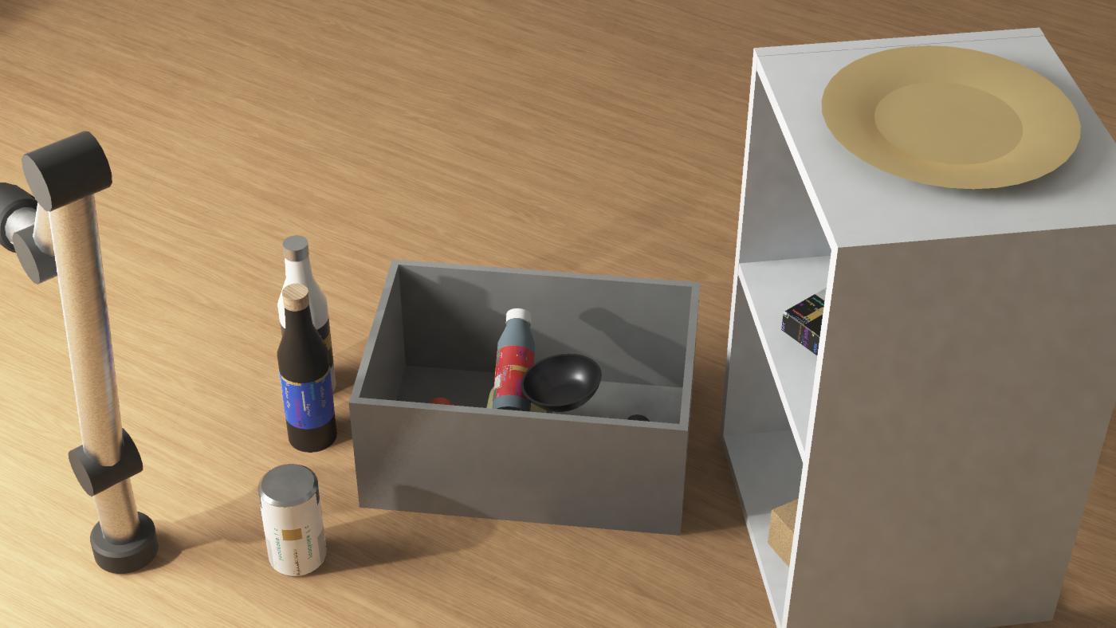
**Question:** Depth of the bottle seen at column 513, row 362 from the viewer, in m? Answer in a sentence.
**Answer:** The camera sees the bottle seen at column 513, row 362 at a depth of 2.04 meters.

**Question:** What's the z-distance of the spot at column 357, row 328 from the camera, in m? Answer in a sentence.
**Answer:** Looking through the camera, the spot at column 357, row 328 is about 2.31 meters away.

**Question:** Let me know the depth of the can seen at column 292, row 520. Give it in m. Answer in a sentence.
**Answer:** From the viewpoint of this photo, the can seen at column 292, row 520 is 1.92 meters away.

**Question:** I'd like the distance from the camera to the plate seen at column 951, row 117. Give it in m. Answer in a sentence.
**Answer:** The z-distance from the camera to the plate seen at column 951, row 117 is 1.69 meters.

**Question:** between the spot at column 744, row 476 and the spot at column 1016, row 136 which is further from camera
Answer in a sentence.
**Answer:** In terms of distance to the camera, between the spot at column 744, row 476 and the spot at column 1016, row 136 the larger belongs to the spot at column 744, row 476.

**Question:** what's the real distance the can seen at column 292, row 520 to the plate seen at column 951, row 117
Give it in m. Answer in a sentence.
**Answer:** The 3D distance between the can seen at column 292, row 520 and the plate seen at column 951, row 117 comes to 0.82 meters.

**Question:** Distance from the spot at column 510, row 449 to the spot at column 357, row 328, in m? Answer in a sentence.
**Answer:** The estimated distance from the spot at column 510, row 449 to the spot at column 357, row 328 is 0.42 meters.

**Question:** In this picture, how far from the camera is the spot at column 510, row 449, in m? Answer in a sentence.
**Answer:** The distance from the camera to the spot at column 510, row 449 comes out to 1.97 meters.

